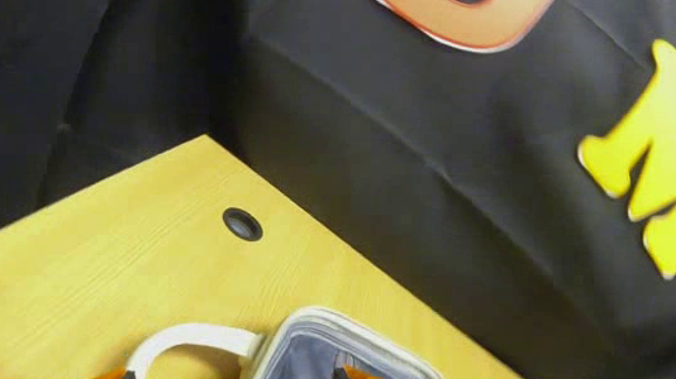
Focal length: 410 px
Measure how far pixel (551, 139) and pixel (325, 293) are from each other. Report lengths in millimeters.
375 millimeters
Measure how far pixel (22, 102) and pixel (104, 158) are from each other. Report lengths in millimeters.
171 millimeters
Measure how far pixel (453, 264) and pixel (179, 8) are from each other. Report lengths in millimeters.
554 millimeters
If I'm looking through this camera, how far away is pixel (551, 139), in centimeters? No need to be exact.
49 centimeters
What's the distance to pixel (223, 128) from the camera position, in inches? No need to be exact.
21 inches
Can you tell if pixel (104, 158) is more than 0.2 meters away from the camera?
yes
